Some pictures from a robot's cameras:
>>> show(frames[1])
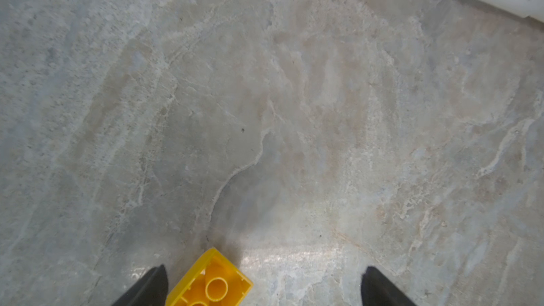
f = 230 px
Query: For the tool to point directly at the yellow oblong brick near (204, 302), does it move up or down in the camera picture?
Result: Go down.
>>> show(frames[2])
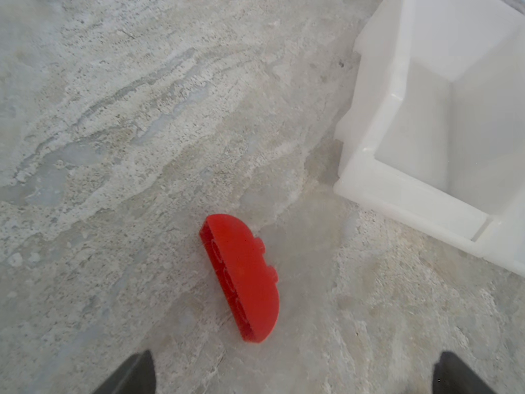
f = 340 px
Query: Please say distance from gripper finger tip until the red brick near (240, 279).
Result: 8 cm in a straight line.
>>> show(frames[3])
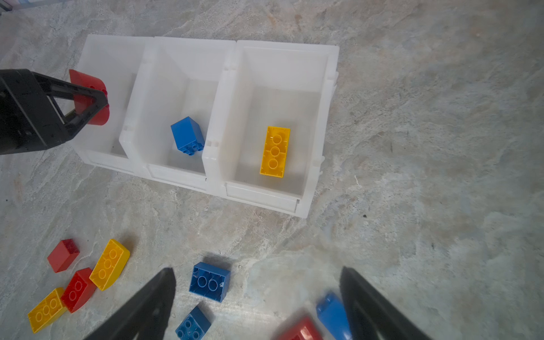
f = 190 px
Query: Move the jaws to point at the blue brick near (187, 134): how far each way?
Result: Roughly 10 cm left and 1 cm up.
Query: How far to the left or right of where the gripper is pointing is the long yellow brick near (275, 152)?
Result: Looks like 3 cm right.
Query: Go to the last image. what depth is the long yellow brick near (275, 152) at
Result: The depth is 26 cm.
